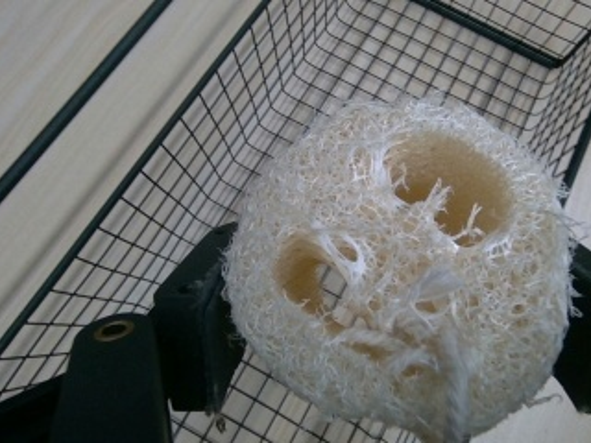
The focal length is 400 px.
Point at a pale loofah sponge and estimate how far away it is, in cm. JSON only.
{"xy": [386, 213], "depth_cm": 6.9}
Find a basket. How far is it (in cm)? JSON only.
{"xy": [518, 58], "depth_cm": 26.3}
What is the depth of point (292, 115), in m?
0.240
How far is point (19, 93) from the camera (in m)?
0.235
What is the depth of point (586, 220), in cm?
23.6
